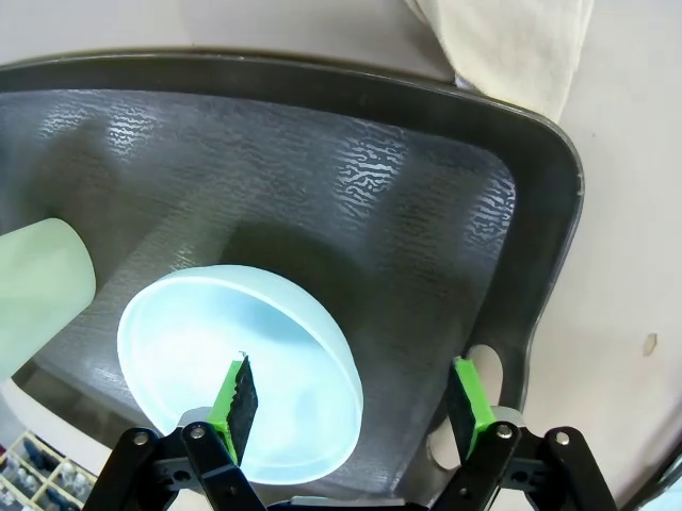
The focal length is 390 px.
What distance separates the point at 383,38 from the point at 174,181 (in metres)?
0.118

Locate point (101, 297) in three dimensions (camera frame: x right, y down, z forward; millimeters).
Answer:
(-156, 22, 218)

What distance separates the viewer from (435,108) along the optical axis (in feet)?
0.423

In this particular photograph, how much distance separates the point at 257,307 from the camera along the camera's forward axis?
0.157 metres

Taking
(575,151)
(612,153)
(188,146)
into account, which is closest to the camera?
(575,151)

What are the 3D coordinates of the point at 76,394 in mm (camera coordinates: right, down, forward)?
(-235, 115, 272)

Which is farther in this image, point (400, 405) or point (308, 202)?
point (400, 405)

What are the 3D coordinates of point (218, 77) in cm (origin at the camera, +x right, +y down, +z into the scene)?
(-5.0, -7.6, 14.0)

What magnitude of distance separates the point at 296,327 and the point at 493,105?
114 millimetres

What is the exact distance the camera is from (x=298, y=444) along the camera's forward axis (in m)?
0.167

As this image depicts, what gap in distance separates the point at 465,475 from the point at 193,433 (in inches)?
2.88

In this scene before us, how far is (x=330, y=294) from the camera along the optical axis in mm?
183

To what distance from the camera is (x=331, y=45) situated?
5.59 inches

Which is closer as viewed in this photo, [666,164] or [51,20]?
[666,164]

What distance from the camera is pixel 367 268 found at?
0.174 metres

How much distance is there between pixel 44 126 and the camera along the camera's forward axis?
17.9cm

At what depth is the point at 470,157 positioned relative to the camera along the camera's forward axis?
146mm

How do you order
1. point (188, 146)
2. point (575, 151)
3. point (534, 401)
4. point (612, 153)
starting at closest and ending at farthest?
point (575, 151)
point (612, 153)
point (188, 146)
point (534, 401)

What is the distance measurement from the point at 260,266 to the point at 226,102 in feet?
0.259

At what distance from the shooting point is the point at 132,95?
162 millimetres

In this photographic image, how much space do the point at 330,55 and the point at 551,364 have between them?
0.184m

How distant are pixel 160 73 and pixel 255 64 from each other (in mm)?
51

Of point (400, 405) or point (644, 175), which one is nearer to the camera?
point (644, 175)
